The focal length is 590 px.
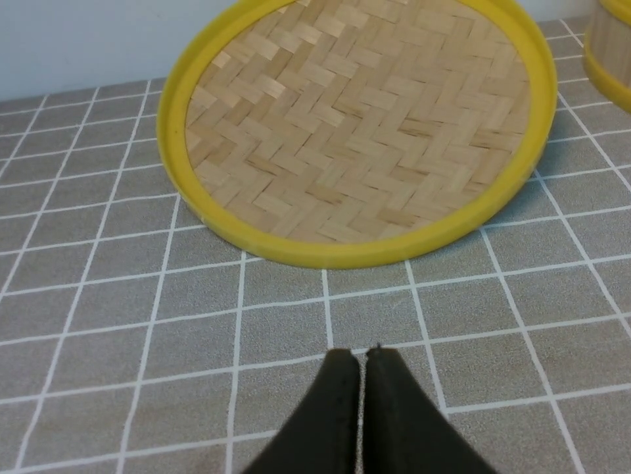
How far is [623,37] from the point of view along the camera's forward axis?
401mm

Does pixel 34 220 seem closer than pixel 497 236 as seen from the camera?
No

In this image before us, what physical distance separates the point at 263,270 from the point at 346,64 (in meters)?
0.182

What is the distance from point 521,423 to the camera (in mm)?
250

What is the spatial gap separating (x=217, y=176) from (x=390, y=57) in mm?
157

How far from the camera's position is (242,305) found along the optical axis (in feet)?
1.068

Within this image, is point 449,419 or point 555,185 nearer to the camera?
point 449,419

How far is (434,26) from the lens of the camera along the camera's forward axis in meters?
0.429

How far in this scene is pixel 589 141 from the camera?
0.395m

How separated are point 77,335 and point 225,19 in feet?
0.803

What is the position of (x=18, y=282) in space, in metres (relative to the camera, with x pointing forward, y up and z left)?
(0.366, -0.027, 0.177)

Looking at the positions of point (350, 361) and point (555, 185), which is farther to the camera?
point (555, 185)

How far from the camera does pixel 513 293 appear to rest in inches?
12.00

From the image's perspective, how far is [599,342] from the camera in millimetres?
275

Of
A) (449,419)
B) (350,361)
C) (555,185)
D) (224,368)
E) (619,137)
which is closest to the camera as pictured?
(350,361)

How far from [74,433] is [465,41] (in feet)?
1.119

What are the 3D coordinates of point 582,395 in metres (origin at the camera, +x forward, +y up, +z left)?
(0.256, -0.070, -0.118)

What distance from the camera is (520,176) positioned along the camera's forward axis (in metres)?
0.337

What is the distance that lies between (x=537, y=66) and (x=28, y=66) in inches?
17.68

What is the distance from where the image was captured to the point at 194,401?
0.929ft

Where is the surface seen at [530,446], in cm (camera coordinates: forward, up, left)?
(24.2, -8.7, -8.9)

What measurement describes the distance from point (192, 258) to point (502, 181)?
18.9cm

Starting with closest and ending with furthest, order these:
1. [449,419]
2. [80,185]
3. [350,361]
1. [350,361]
2. [449,419]
3. [80,185]
